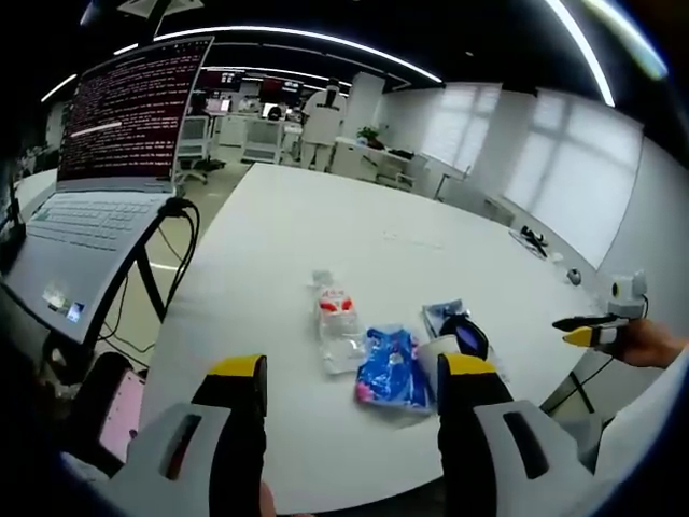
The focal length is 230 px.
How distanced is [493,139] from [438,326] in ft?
11.431

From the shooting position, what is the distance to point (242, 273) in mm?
374

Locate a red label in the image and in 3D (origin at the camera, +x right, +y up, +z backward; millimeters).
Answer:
(331, 306), at (-29, -67, -305)

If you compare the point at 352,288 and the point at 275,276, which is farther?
the point at 352,288

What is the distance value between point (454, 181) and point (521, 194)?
42.37 inches

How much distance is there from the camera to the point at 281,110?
235.0 centimetres

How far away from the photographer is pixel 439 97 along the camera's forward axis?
373.7 centimetres

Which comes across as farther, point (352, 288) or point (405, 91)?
point (405, 91)

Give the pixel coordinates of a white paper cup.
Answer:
(434, 350)

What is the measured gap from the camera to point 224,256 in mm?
392

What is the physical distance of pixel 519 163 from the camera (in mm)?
2200

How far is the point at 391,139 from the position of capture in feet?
17.495

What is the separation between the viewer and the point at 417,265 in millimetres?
571

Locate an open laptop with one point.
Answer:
(108, 162)

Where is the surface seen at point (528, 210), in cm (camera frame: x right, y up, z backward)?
(212.9, 56.3, -211.4)

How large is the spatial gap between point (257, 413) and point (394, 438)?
232 millimetres

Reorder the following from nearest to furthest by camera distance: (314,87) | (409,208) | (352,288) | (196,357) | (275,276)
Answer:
(196,357), (275,276), (352,288), (409,208), (314,87)

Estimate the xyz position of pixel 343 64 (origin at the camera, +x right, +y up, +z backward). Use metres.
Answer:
(-0.216, 4.962, -4.297)

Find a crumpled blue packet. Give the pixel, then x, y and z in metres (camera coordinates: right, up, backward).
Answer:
(390, 368), at (0.053, -0.155, -0.287)

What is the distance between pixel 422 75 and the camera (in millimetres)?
3741

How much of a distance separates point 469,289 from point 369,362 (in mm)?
390
